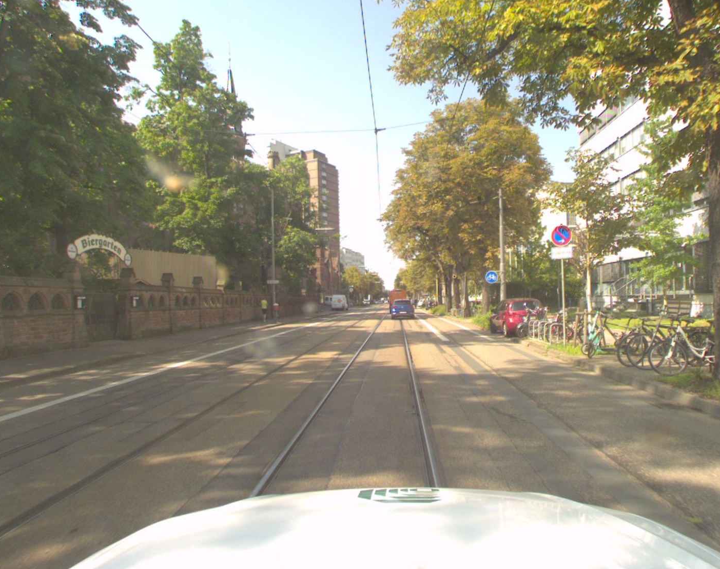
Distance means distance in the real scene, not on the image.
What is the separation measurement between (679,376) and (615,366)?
206 cm

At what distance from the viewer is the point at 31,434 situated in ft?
20.3

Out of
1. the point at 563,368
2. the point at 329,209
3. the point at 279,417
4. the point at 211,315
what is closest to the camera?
the point at 279,417

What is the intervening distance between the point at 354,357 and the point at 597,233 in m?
7.35

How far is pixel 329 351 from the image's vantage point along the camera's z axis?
48.1ft

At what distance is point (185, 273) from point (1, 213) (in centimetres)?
1493

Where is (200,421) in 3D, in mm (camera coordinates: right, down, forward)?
(-2024, 1746, 6495)

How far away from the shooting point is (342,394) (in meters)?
7.98

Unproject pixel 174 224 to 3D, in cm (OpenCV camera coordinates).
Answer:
(-1283, -404, 3587)

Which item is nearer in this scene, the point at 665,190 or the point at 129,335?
the point at 665,190

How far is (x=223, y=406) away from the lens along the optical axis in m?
7.42

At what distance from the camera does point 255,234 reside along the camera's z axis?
159ft

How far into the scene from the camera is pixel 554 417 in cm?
614

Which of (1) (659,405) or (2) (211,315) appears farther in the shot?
(2) (211,315)

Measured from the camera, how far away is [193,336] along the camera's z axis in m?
22.7

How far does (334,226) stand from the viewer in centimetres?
4256

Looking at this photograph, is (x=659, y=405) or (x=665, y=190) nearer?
(x=659, y=405)

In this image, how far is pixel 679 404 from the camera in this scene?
6874 millimetres

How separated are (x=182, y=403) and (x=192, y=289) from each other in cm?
2025

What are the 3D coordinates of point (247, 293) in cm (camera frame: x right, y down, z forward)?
(-799, 66, 3625)

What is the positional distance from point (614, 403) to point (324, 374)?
5399mm

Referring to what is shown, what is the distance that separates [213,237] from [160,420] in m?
30.1

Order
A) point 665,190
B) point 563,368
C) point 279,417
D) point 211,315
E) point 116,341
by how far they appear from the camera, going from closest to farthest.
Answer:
point 279,417
point 665,190
point 563,368
point 116,341
point 211,315
